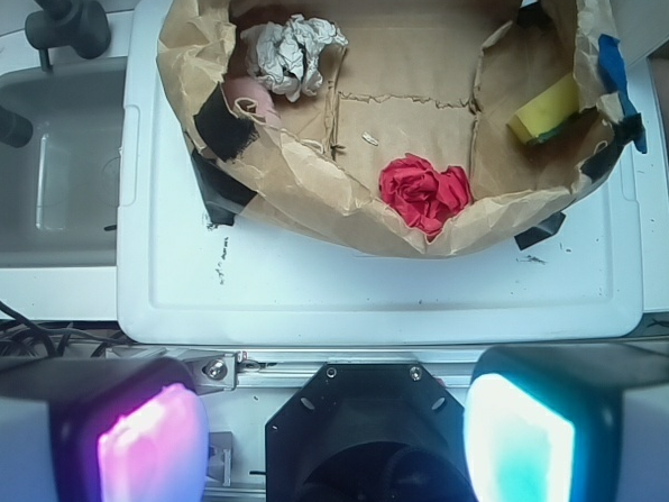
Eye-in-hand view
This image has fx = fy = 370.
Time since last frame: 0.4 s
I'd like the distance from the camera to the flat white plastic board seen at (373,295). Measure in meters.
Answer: 0.278 m.
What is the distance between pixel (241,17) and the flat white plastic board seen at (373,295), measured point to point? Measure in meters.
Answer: 0.238 m.
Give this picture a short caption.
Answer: Open paper bag with crumpled items inside
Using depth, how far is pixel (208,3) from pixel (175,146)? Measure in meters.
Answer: 0.124 m.
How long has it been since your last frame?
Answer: It has been 0.4 s since the last frame.
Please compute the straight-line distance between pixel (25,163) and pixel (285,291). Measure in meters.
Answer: 0.296 m.
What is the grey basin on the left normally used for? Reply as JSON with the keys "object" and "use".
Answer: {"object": "sink", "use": "washing things with water"}
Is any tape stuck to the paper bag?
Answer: Yes, there are pieces of tape stuck to the bag.
